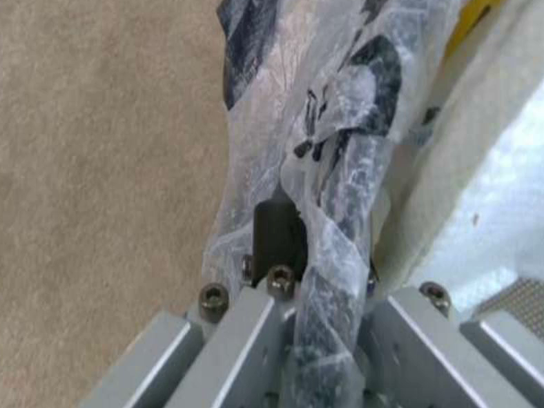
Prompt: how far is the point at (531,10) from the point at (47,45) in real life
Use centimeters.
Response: 44.5 cm

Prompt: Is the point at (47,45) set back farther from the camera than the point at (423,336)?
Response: yes

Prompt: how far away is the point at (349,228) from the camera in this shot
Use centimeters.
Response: 10.0 cm

